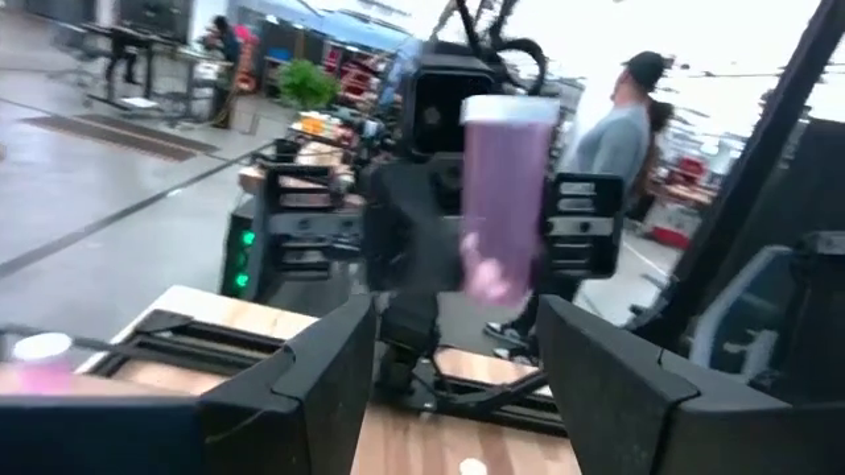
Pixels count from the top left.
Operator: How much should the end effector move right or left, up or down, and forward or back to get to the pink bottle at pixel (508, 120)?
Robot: right: 2.5 cm, up: 4.1 cm and forward: 9.0 cm
